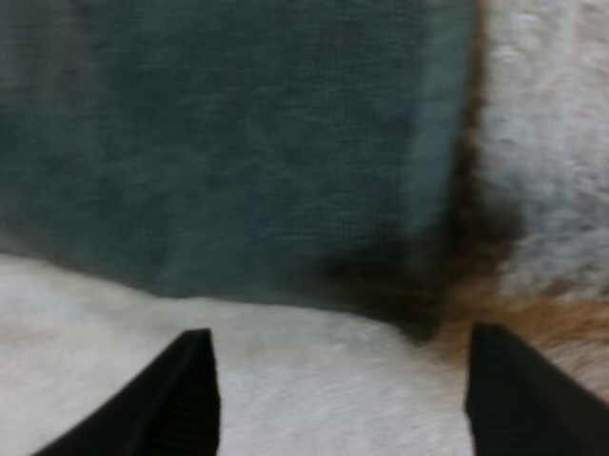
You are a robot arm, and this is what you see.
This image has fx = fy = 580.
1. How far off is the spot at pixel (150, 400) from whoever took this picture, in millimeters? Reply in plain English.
From the viewpoint of this photo, the spot at pixel (150, 400) is 84 millimeters away.
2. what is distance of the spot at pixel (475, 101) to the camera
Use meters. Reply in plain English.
Along the camera's viewing axis, the spot at pixel (475, 101) is 0.147 meters out.
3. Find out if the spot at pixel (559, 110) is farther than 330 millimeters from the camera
no
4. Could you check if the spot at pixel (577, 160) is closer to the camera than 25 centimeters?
yes
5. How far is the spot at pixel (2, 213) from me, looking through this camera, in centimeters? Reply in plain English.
In camera coordinates, the spot at pixel (2, 213) has a depth of 25.0 centimeters.
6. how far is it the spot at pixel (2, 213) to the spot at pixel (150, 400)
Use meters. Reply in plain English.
Measured in 3D, the distance from the spot at pixel (2, 213) to the spot at pixel (150, 400) is 0.202 meters.
